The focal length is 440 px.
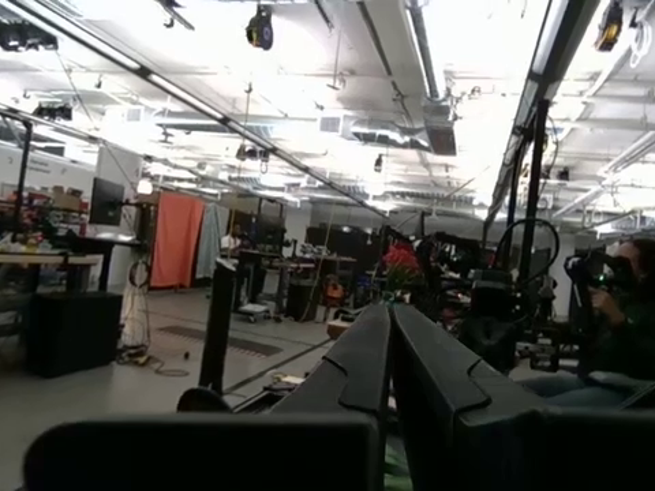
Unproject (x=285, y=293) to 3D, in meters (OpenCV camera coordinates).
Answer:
(-0.540, 0.638, 5.851)

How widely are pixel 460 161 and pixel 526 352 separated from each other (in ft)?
16.417

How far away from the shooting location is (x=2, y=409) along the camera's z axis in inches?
101.51

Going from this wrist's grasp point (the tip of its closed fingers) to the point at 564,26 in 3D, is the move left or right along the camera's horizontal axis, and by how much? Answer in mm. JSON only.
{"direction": "right", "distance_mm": 1099}

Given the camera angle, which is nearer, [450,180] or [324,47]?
[324,47]

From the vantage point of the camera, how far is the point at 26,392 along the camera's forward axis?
284.8 centimetres

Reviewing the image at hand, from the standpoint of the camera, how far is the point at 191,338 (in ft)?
14.716

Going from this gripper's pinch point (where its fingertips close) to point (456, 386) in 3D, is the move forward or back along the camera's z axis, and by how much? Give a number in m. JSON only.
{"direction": "back", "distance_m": 0.044}

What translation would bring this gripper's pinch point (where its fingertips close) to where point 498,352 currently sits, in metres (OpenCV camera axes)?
(0.194, 0.112, 0.422)

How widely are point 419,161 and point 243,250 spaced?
2.477m

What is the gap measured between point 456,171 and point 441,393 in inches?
216.91

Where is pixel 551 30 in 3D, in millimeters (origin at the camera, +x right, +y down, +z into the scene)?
(1093, -1047, 2085)

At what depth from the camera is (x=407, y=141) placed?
5.197 metres

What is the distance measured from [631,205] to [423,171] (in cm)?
234.9

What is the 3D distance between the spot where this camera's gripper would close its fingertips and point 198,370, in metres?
3.787

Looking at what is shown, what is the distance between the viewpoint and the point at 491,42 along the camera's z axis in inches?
132.36

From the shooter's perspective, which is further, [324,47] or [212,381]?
[324,47]

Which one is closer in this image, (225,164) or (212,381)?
(212,381)

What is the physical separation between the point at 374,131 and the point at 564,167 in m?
2.237

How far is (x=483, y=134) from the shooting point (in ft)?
16.124

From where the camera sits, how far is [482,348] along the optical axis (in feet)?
1.697

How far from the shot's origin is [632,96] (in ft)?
12.452

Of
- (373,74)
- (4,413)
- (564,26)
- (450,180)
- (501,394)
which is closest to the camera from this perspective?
(501,394)

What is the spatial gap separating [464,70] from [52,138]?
166.44 inches

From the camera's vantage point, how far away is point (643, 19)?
9.489 ft

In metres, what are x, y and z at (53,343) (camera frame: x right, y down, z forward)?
(-1.897, 0.679, 3.147)

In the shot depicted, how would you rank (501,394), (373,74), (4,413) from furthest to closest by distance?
(373,74) > (4,413) > (501,394)
